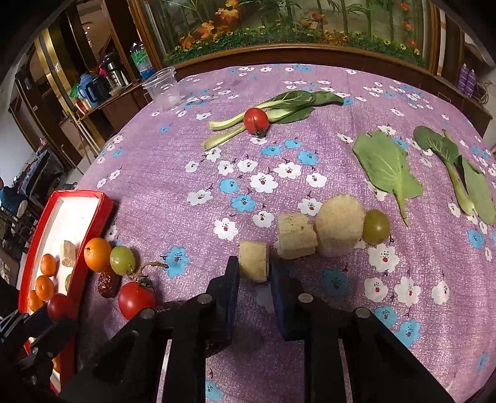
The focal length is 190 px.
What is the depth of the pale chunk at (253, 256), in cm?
12.0
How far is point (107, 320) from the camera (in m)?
0.12
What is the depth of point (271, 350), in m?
0.10
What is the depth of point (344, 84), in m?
0.28
